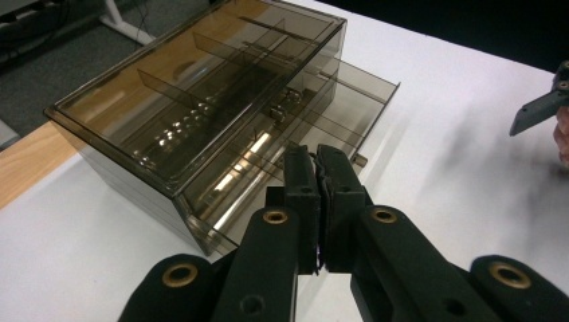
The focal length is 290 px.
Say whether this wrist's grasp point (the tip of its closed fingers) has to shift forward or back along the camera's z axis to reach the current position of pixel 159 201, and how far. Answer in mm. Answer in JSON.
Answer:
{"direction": "forward", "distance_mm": 75}

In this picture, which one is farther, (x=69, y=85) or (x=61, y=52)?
(x=61, y=52)

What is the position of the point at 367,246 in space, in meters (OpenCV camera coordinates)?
(0.020, 0.020, 0.069)

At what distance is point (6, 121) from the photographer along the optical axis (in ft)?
3.775

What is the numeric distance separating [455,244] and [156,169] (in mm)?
253

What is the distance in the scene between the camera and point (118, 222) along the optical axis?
265 millimetres

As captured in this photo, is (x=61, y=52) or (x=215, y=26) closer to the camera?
(x=215, y=26)

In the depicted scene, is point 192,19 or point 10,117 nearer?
point 192,19

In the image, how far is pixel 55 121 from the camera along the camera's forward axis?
0.204 metres

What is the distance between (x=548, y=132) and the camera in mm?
331

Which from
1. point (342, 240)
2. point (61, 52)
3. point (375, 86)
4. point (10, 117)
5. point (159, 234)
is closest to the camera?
point (342, 240)

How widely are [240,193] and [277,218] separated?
19.7 centimetres

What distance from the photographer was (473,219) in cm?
27.0

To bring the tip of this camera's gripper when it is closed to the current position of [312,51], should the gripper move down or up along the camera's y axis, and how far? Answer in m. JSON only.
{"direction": "up", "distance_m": 0.102}

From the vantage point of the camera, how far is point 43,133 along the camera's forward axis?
35.4 cm

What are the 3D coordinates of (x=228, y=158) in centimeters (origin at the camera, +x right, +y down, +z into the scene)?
(-3.9, -0.2, 20.5)

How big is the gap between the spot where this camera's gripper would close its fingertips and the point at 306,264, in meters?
0.038

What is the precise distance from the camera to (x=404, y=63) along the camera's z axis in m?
0.401

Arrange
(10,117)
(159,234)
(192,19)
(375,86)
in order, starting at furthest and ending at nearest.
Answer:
(10,117) → (375,86) → (192,19) → (159,234)

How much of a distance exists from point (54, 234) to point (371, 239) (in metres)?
0.298

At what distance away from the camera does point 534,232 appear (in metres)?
0.264

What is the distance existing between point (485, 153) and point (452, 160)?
4.0 cm

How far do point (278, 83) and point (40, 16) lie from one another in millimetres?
2015

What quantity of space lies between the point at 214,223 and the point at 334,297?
119 mm

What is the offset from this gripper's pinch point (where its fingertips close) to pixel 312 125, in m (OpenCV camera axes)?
(0.021, -0.048, 0.215)

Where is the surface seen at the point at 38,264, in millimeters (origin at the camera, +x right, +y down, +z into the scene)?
(-206, 87, 242)

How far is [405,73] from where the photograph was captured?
0.388 meters
